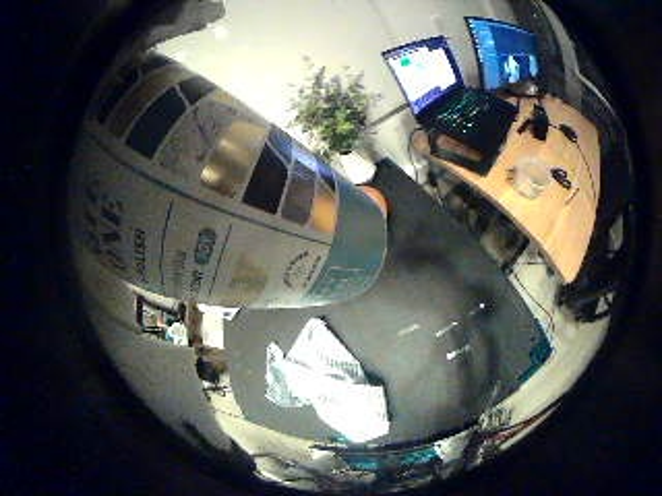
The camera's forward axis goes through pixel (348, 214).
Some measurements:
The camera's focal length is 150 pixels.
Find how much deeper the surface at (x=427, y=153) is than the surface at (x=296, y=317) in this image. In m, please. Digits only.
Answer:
0.171
